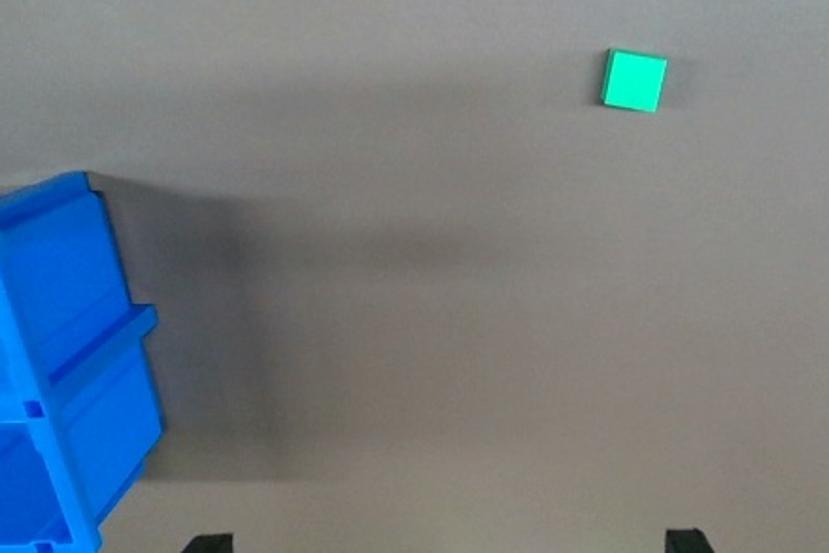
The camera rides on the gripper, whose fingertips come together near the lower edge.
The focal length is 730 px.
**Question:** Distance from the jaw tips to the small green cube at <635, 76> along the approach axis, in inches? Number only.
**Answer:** 13.6

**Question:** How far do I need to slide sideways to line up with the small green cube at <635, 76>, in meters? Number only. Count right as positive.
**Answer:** +0.105

